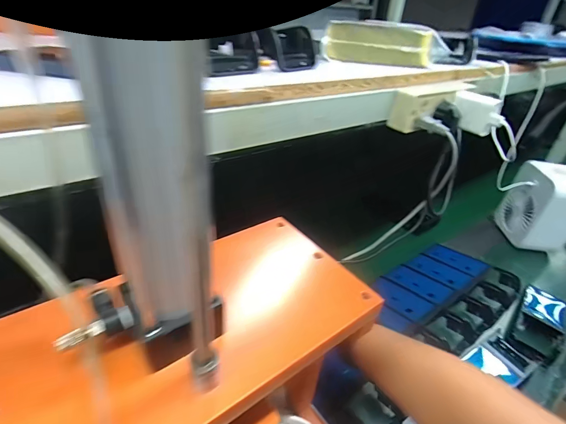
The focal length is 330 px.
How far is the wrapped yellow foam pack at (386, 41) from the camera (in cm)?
51.7
